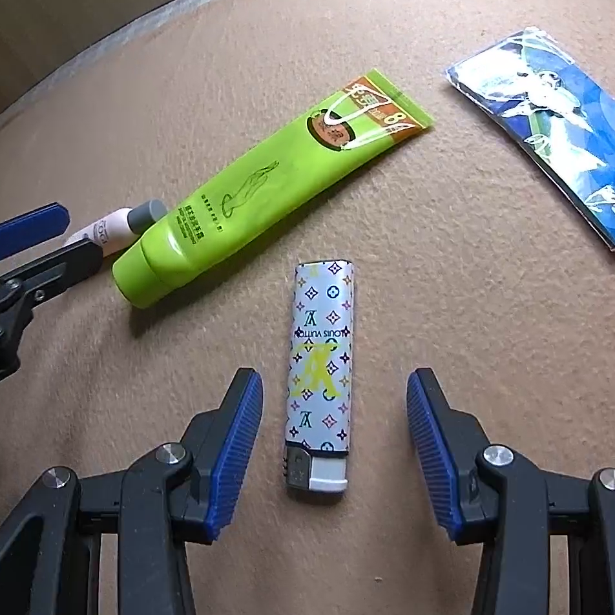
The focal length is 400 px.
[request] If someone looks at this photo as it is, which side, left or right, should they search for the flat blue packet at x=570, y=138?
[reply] right
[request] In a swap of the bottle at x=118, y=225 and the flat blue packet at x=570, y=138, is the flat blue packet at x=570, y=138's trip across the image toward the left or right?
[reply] left
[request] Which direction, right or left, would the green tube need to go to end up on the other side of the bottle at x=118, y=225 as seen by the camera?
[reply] left
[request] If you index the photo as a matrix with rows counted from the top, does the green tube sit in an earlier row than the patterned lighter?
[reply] yes
